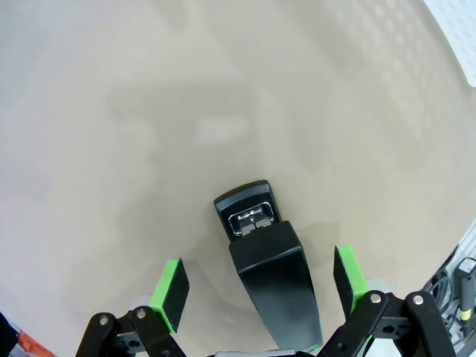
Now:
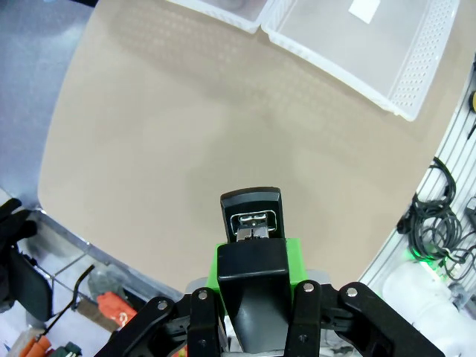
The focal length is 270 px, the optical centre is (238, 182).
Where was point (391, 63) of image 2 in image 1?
out of view
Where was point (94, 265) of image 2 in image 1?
out of view
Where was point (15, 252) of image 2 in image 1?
out of view
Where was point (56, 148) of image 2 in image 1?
out of view
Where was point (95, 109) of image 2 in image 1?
out of view
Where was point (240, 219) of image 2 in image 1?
moved
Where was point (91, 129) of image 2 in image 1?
out of view
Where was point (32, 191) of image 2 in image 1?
out of view
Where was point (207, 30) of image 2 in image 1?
out of view
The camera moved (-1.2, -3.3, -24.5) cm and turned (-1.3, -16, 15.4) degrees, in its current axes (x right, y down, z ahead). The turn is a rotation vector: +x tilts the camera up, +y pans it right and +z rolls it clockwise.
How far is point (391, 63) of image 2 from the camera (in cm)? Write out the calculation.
In image 1: out of view, so can't triangulate
Depth ≈ 32.3 cm
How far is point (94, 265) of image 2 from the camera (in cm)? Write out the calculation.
In image 1: out of view, so can't triangulate
Depth ≈ 151.3 cm
